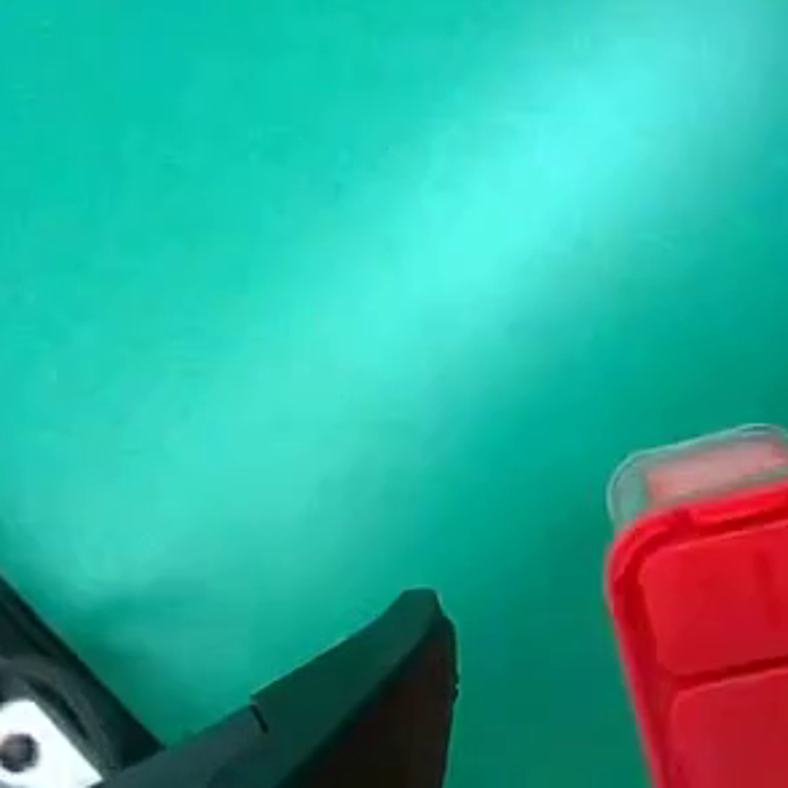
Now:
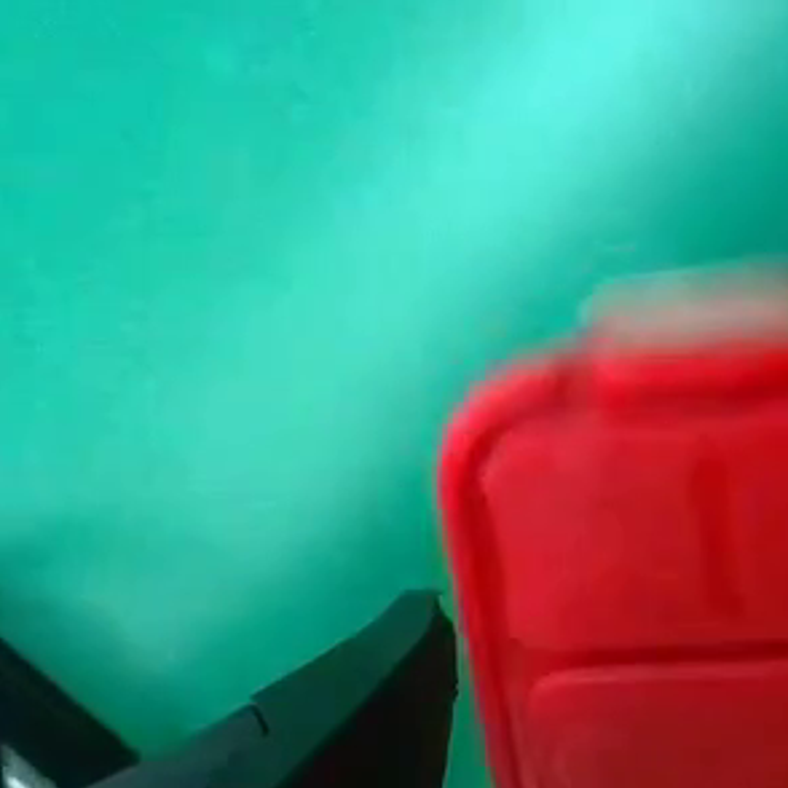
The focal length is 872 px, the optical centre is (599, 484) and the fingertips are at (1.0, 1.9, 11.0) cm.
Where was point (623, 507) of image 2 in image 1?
[717, 583]
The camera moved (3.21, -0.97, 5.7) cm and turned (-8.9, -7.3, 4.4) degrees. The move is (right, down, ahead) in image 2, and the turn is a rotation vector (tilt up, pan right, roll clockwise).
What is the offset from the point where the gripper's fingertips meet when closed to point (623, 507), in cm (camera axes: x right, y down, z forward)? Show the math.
In image 1: (717, 583)
Lens distortion: small
With the camera's turn undone = (717, 583) rotated by (8.9, 7.3, -4.4) degrees = (834, 434)
Parallax in x = 834 − 623 = 211 px
Pixels from centre = 834 − 599 = 235 px
Depth = (focal length × move right − pixels from centre × move ahead) ÷ parallax = (872 × 3.21 − 235 × 5.7) ÷ 211 = (2799.12 − 1339.5) ÷ 211 = 1459.62 ÷ 211 = 6.9 cm
Right of the camera = (x − centre x) × depth ÷ focal length = (623 − 599) × 6.9 ÷ 872 = 0.2 cm
Down from the camera = (y − centre y) × depth ÷ focal length = (507 − 484) × 6.9 ÷ 872 = 0.2 cm
Offset = (right, down, depth) − fingertips = (0.2, 0.2, 6.9) − (1.0, 1.9, 11.0) = (-0.8, -1.7, -4.1) cm
Between the fingers? no
